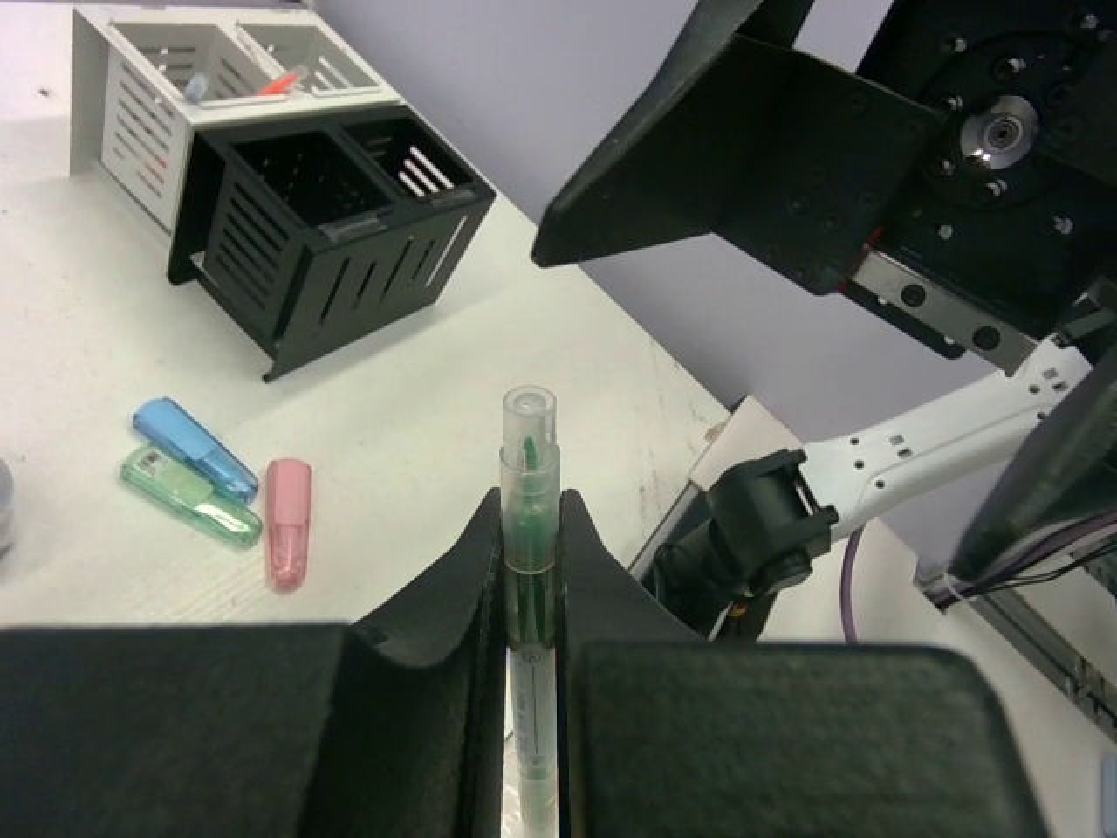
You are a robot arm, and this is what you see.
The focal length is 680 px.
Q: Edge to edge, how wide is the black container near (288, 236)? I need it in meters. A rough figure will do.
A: approximately 0.21 meters
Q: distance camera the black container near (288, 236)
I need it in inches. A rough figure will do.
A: approximately 16 inches
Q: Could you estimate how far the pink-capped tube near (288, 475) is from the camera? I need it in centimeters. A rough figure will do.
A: approximately 43 centimeters
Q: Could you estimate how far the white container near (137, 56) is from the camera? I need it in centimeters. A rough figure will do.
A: approximately 41 centimeters
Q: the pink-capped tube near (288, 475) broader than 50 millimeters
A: no
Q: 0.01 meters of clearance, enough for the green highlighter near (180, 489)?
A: no
